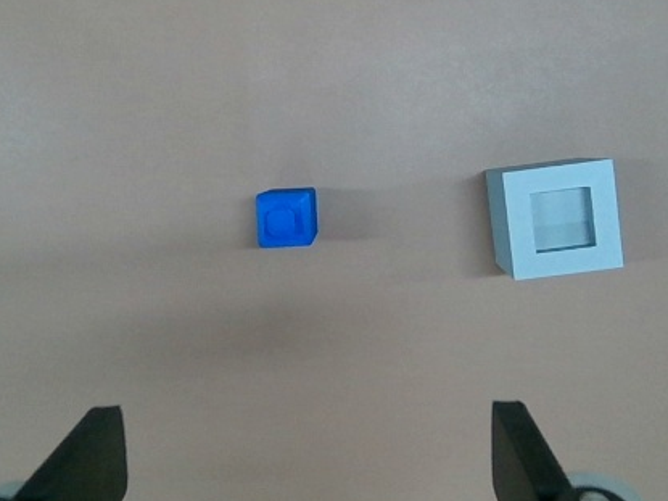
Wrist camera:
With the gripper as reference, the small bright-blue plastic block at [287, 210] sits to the left.
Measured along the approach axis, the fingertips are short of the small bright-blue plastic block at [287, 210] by 0.367 metres.
